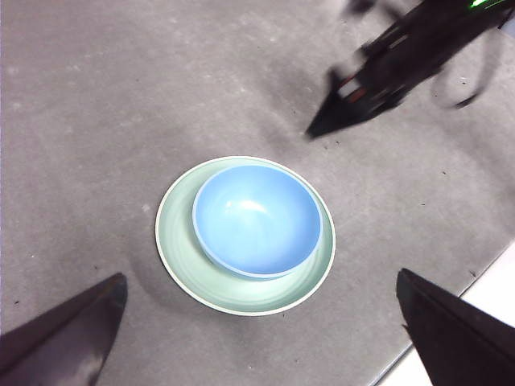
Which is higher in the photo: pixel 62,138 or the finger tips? pixel 62,138
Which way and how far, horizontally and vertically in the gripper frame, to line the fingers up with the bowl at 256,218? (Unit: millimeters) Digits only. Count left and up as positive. +10, -109
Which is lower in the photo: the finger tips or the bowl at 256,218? the finger tips
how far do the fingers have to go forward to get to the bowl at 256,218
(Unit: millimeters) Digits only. 291
